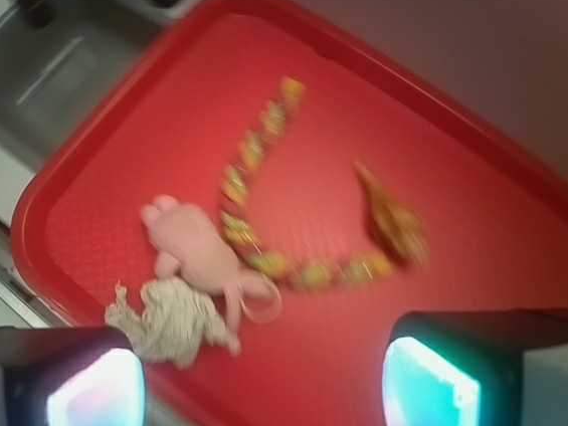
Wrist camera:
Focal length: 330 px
Operator: Which is farther away in this picture, the spot at (317, 104) or the spot at (87, 137)?
Robot: spot at (317, 104)
Operator: Tell me the distance from the camera to the spot at (266, 24). Measure in inches. Just the number.
Robot: 11.3
Operator: Give me the depth of the spot at (6, 96). Measure in inches. Just the number.
Robot: 10.2
